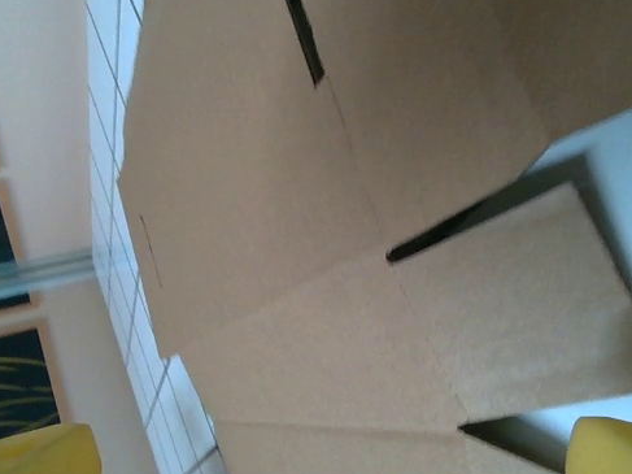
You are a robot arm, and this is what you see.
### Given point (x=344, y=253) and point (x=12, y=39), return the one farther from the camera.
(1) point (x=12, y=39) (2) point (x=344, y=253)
(1) point (x=12, y=39)

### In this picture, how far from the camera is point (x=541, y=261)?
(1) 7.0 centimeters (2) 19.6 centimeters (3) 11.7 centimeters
(3) 11.7 centimeters

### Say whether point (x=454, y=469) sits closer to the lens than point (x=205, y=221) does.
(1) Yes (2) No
(1) Yes

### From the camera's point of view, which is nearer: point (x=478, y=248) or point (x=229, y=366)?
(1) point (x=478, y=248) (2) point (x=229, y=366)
(1) point (x=478, y=248)

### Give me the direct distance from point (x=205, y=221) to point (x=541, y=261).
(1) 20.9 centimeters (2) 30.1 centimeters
(1) 20.9 centimeters

